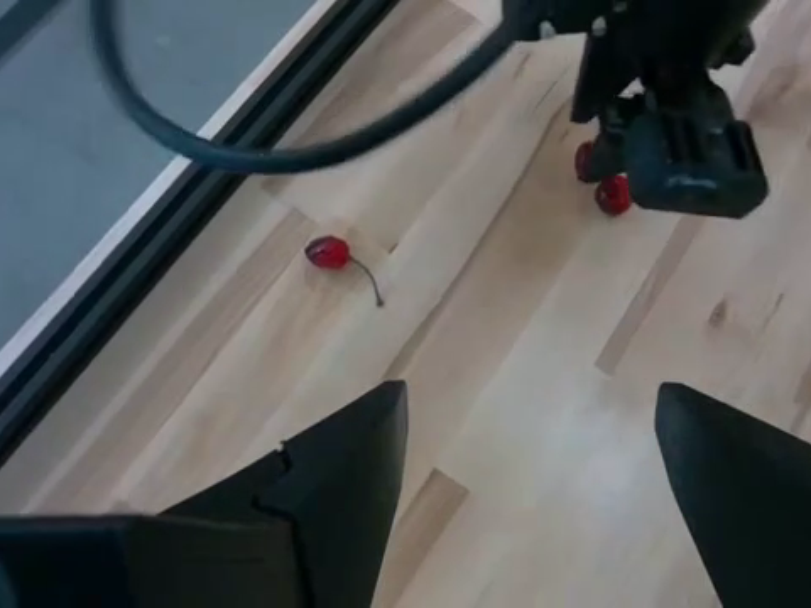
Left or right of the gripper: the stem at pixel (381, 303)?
To reach the stem at pixel (381, 303), the hand has to go left.
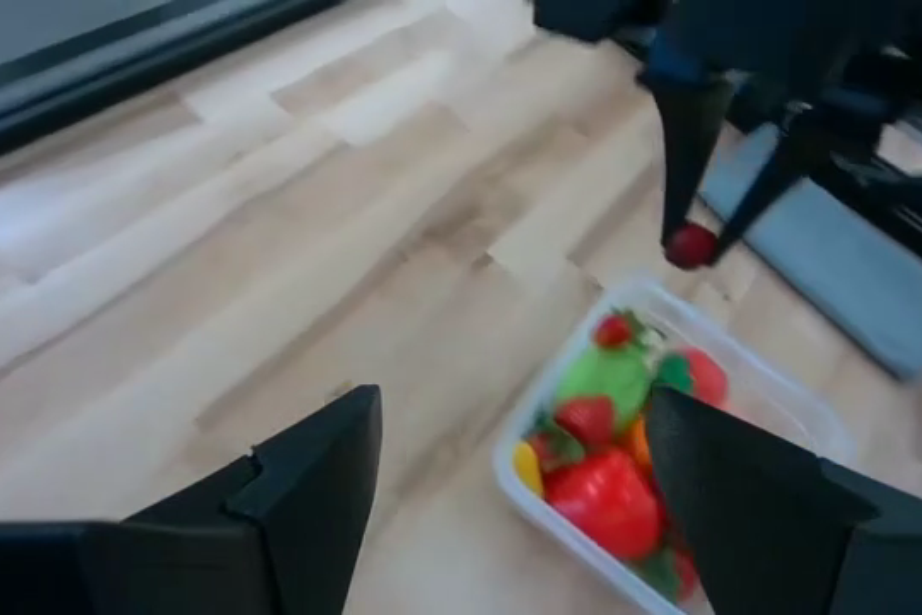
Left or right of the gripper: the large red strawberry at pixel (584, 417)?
To reach the large red strawberry at pixel (584, 417), the hand has to go right.
